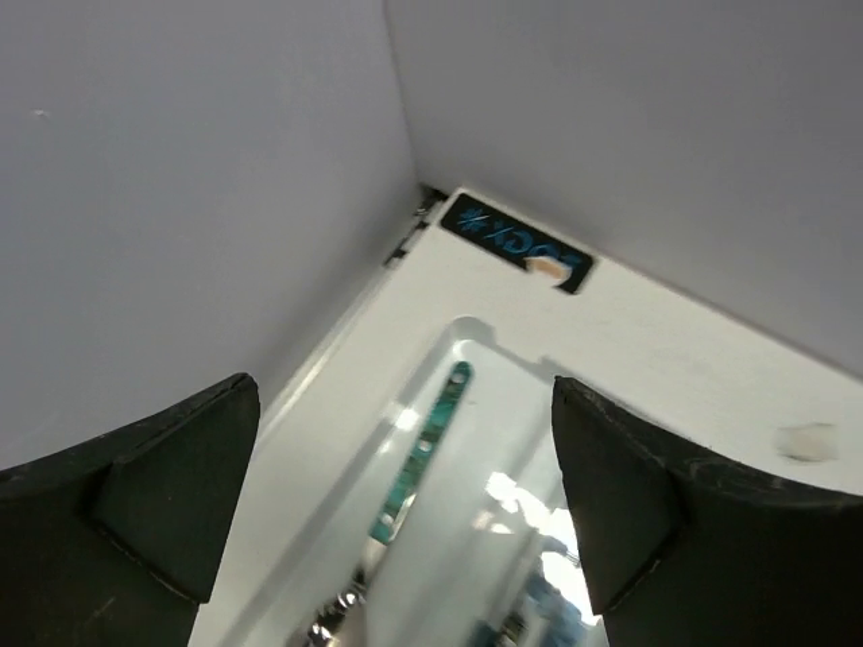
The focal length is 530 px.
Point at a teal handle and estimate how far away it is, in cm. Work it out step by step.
Location: (402, 491)
Edges: (378, 540), (467, 363)
Apparent size = sqrt((467 - 378)**2 + (540 - 363)**2) = 198 px
True size ~ 11.6 cm
Depth = focal length * true size / apparent size = 530 * 11.6 / 198 = 31.1 cm
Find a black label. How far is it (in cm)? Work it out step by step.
Location: (514, 241)
Edges: (449, 209), (584, 277)
Apparent size = sqrt((584 - 449)**2 + (277 - 209)**2) = 151 px
True size ~ 10.6 cm
Depth = focal length * true size / apparent size = 530 * 10.6 / 151 = 37.2 cm
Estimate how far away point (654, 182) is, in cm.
27.8
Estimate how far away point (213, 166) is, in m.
0.243
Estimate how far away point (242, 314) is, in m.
0.314
